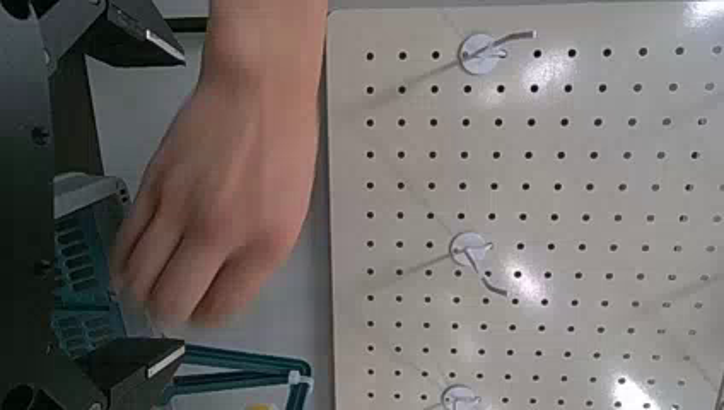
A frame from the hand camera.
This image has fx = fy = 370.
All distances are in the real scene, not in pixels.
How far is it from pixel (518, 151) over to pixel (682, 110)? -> The distance is about 5.5 inches.
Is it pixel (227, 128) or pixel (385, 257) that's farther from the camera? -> It's pixel (385, 257).
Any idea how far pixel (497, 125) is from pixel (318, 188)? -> Somewhere around 7.3 inches.
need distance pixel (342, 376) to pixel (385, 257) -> Looks like 5.8 inches.
